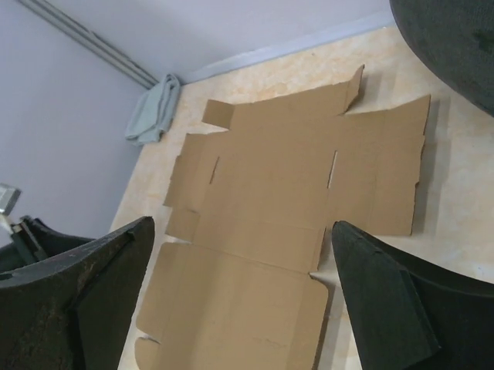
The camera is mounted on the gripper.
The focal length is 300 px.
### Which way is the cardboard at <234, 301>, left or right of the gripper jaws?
left

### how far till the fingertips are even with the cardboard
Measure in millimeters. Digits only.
82

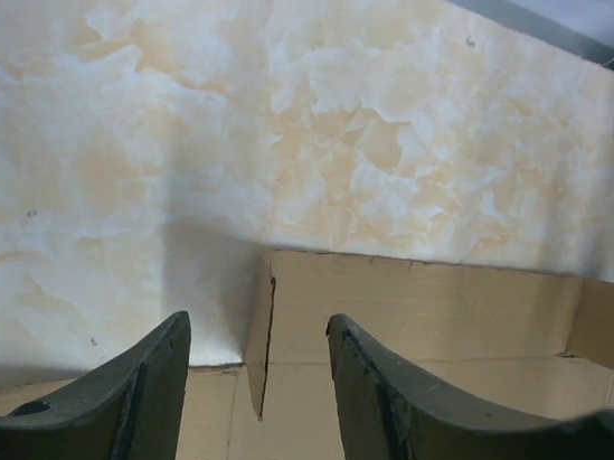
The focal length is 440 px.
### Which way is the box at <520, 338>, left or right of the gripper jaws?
right

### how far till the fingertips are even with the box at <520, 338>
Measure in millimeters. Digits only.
74

